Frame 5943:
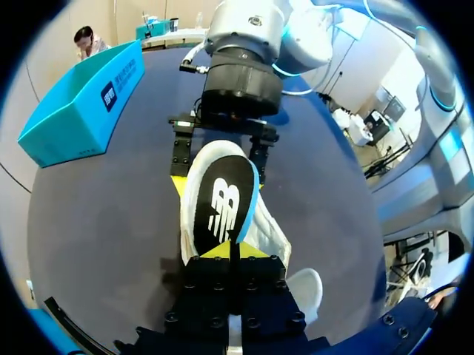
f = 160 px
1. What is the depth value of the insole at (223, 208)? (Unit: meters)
0.117
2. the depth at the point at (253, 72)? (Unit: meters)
0.104
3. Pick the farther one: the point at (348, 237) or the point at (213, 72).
point at (348, 237)
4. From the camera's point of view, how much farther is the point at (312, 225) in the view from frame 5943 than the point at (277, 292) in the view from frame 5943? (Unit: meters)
0.188
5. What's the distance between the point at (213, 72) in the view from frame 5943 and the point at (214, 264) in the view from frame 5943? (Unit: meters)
0.142
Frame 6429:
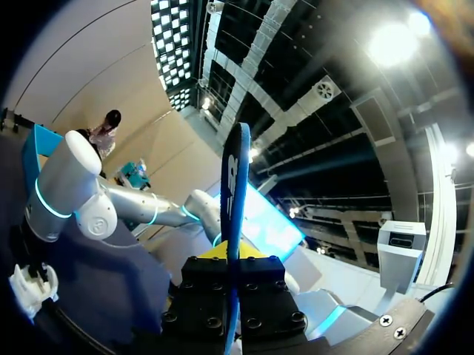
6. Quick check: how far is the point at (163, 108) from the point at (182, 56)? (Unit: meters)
4.666
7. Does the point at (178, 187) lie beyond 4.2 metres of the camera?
no
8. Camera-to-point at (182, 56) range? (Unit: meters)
4.700
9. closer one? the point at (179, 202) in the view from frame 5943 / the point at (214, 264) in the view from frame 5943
point at (214, 264) in the view from frame 5943
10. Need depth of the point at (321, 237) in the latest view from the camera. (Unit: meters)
6.986
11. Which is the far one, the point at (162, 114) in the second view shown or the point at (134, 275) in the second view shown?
point at (162, 114) in the second view shown
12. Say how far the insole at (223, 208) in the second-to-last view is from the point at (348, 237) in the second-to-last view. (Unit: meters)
0.294
